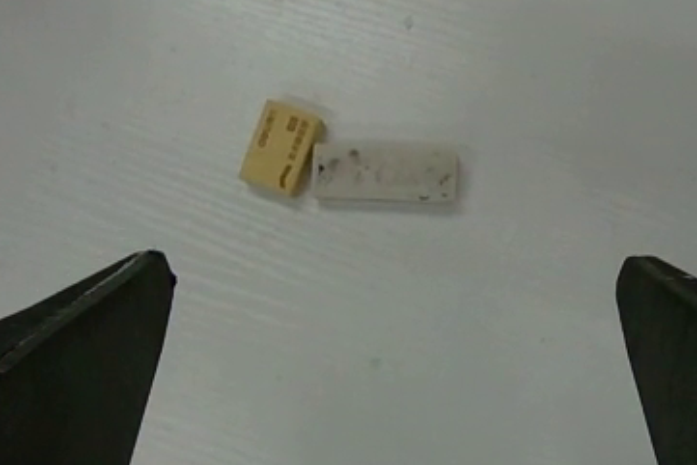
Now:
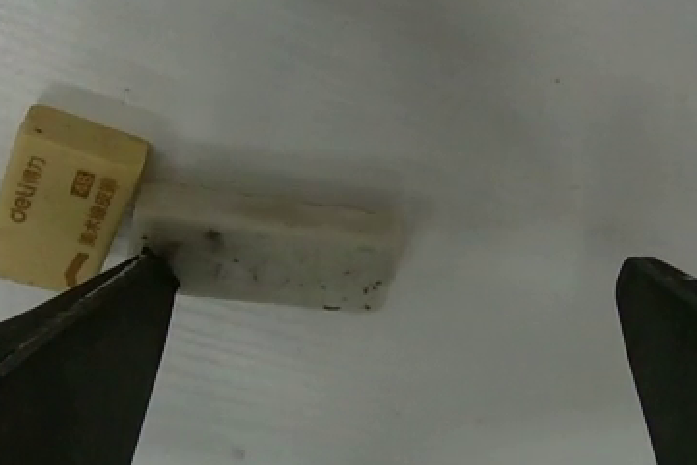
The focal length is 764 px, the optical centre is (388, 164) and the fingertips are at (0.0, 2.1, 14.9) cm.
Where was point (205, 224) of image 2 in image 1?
[350, 147]
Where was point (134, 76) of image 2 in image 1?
[320, 87]
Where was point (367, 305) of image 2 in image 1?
[444, 194]
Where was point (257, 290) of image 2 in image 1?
[379, 187]
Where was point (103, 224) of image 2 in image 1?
[300, 148]
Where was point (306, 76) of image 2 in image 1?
[401, 74]
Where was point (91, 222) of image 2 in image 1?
[294, 146]
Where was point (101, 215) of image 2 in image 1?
[299, 142]
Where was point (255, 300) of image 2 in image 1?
[378, 192]
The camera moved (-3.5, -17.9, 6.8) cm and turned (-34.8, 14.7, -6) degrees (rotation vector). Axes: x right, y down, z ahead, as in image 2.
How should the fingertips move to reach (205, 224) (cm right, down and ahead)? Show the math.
Match in image 1: (350, 147)
Lens distortion: small
With the camera's turn undone = (350, 147) rotated by (34.8, -14.7, 6) degrees = (137, -431)
Disparity in y = -431 - 224 = -655 px
Pixels from centre = -431 - 164 = -595 px
Depth = (focal length * move down - pixels from centre * move ahead) / disparity = (764 * (-17.9) - (-595) * 6.8) / (-655) = (-13675.6 - (-4046)) / (-655) = -9629.6 / (-655) = 14.7 cm
Right of the camera = (x - centre x) * depth / focal length = (205 - 388) * 14.7 / 764 = -3.5 cm
Down from the camera = (y - centre y) * depth / focal length = (224 - 164) * 14.7 / 764 = 1.2 cm
From the fingertips = (right, down, depth) - fingertips = (-3.5, 1.2, 14.7) - (0.0, 2.1, 14.9) = (-3.5, -0.9, -0.2) cm
Between the fingers? maybe
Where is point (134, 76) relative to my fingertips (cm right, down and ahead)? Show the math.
Match in image 1: (320, 87)
Lens distortion: small
With the camera's turn undone = (320, 87) rotated by (34.8, -14.7, 6) degrees = (92, -546)
Disparity in y = -546 - 76 = -622 px
Pixels from centre = -546 - 164 = -710 px
Depth = (focal length * move down - pixels from centre * move ahead) / disparity = (764 * (-17.9) - (-710) * 6.8) / (-622) = (-13675.6 - (-4828)) / (-622) = -8847.6 / (-622) = 14.2 cm
Right of the camera = (x - centre x) * depth / focal length = (134 - 388) * 14.2 / 764 = -4.7 cm
Down from the camera = (y - centre y) * depth / focal length = (76 - 164) * 14.2 / 764 = -1.6 cm
From the fingertips = (right, down, depth) - fingertips = (-4.7, -1.6, 14.2) - (0.0, 2.1, 14.9) = (-4.7, -3.7, -0.7) cm
Between the fingers? no
